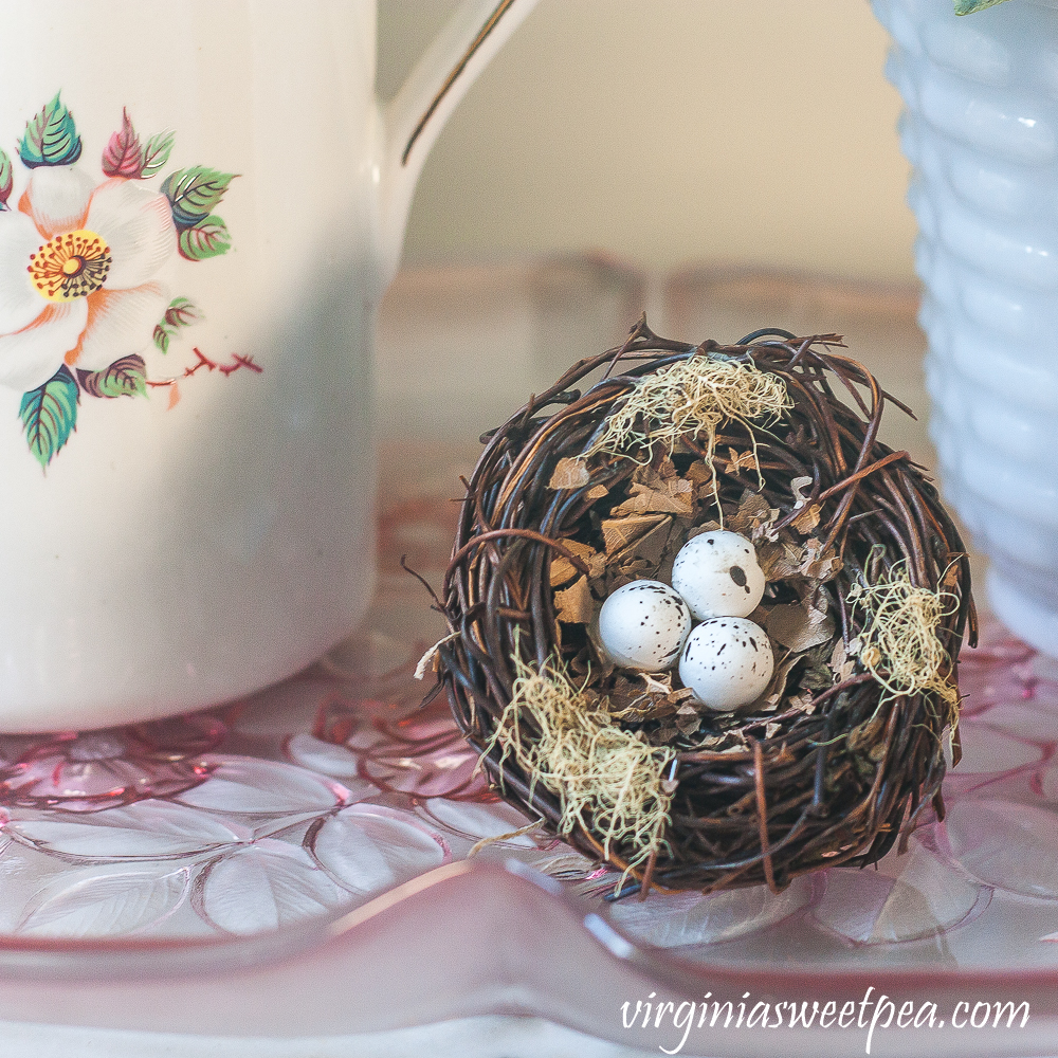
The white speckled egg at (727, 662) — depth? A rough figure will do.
256 mm
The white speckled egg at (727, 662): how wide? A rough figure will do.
13 mm
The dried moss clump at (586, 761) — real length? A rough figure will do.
28 mm
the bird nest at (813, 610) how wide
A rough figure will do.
78 mm
